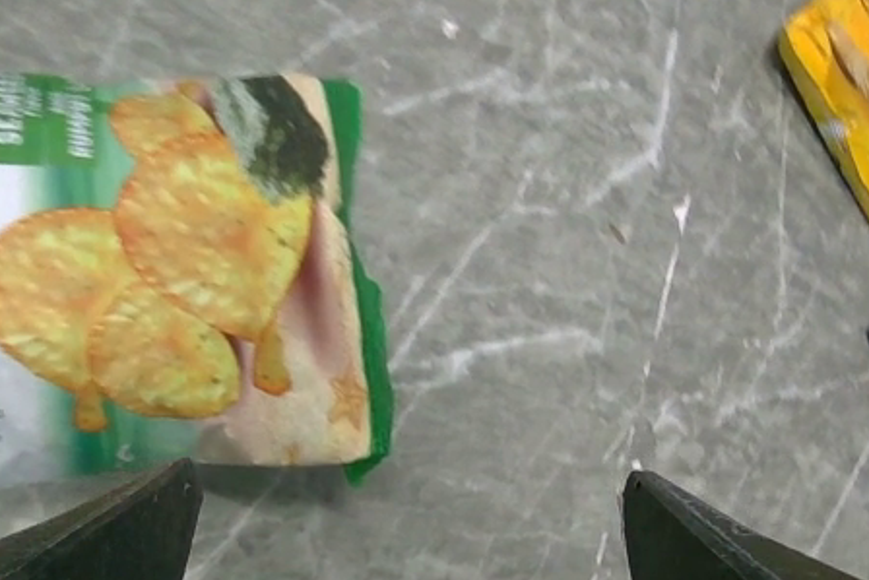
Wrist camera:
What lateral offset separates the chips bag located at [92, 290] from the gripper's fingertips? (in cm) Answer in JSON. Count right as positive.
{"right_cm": -9.7}

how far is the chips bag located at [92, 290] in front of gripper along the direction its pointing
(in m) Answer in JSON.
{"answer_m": 0.082}

